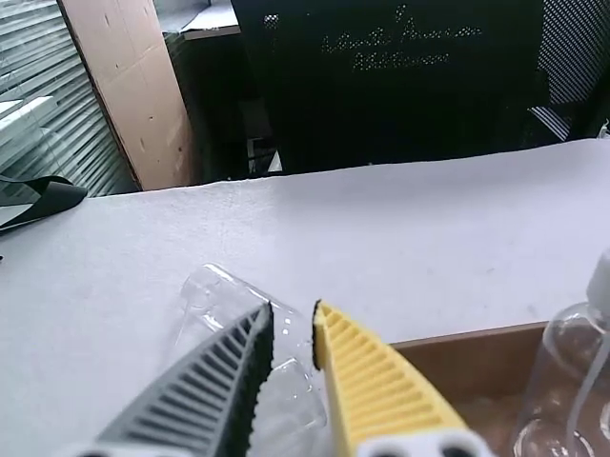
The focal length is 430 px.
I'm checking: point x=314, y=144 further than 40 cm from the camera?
Yes.

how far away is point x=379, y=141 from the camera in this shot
Around 55.1 cm.

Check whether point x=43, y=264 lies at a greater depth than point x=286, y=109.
No.

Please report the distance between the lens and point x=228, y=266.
Around 35.2 cm.

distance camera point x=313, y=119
Around 53.8 cm.

